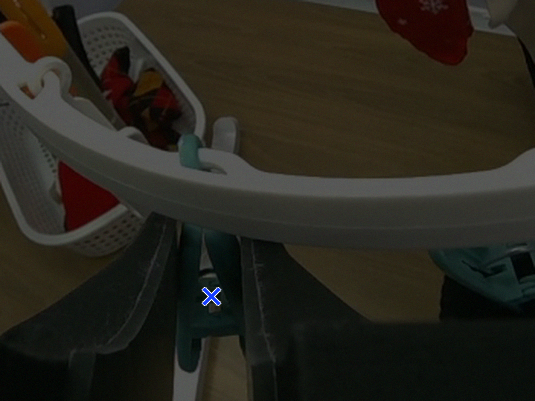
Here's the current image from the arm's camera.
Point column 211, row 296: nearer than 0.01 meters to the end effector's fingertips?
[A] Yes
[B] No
B
